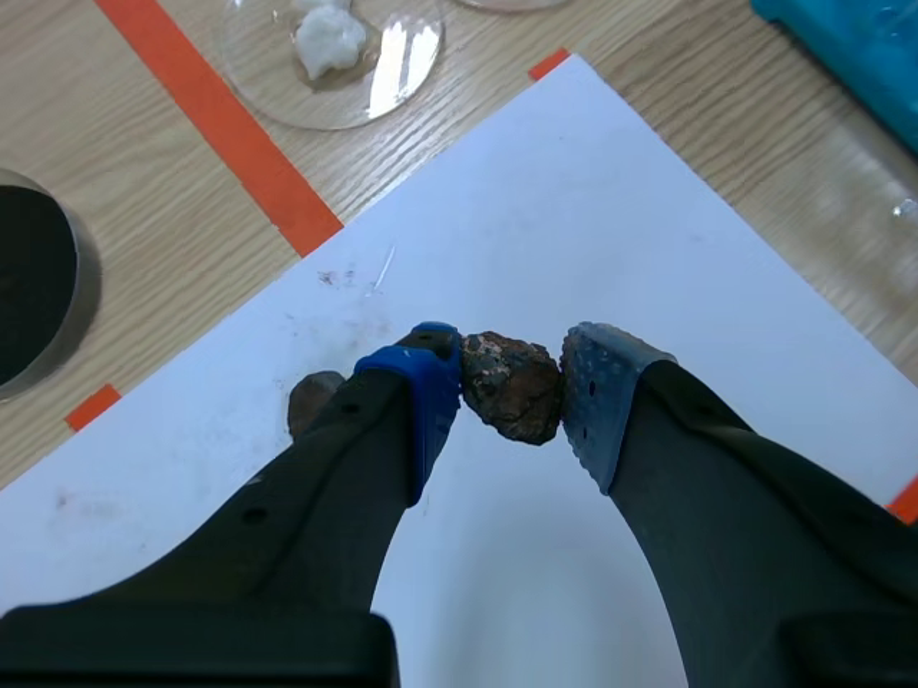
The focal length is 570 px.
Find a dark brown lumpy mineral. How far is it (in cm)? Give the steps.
Location: (511, 379)
Edge pixels: (463, 376), (559, 400)
Size in pixels = sqrt((559 - 463)^2 + (400 - 376)^2) = 99 px
Real size: about 2.3 cm
Distance = focal length * real size / size in pixels = 570 * 2.3 / 99 = 13.2 cm
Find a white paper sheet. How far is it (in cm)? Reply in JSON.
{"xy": [560, 218], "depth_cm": 21.2}
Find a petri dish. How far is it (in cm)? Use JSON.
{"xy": [266, 72], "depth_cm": 22.6}
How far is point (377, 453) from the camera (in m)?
0.10
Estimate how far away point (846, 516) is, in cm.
7.1
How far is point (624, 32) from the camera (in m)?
0.23
